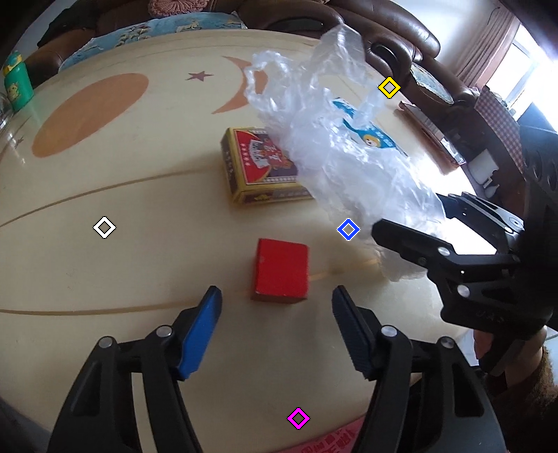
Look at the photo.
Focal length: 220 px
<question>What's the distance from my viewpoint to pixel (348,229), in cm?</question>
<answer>13.4 centimetres</answer>
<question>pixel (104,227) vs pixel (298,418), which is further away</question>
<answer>pixel (104,227)</answer>
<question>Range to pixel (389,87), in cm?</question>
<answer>36.4 centimetres</answer>
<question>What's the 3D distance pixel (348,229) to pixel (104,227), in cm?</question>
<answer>17.6 centimetres</answer>
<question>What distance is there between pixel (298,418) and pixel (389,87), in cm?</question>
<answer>59.2 centimetres</answer>
